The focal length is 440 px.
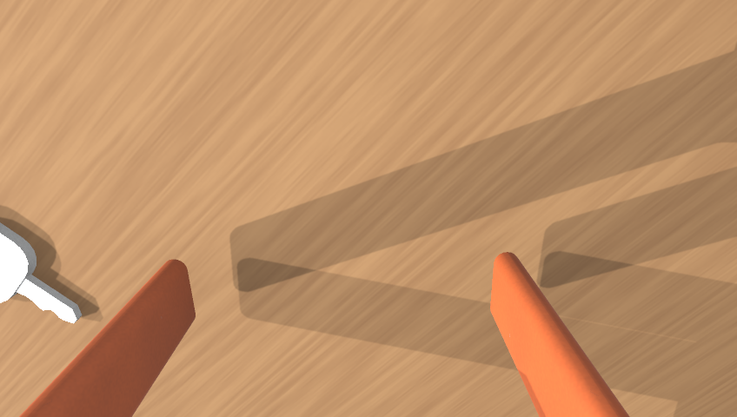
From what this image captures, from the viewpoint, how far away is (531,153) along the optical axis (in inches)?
5.00

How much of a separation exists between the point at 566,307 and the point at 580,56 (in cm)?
7.7

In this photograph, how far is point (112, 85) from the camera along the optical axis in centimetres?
12.2

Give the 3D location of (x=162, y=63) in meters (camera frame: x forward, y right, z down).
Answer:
(0.120, -0.056, -0.039)

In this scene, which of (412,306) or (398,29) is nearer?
(398,29)

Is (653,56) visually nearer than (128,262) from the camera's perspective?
Yes

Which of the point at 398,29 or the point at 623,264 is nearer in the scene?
the point at 398,29

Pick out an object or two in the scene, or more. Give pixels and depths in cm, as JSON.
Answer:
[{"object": "key", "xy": [23, 280], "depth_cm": 13.8}]

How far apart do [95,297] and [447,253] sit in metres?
0.114

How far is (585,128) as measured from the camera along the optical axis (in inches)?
4.90

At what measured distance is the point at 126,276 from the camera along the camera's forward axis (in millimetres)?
141

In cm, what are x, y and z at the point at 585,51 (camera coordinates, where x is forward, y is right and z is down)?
(11.8, 5.8, -4.2)

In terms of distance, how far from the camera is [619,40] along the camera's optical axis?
0.117 metres

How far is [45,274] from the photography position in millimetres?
141

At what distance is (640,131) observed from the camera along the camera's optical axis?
12.5 cm

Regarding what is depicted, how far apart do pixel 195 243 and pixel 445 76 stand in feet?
0.293

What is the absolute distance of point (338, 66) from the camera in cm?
12.0

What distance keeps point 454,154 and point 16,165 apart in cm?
12.8
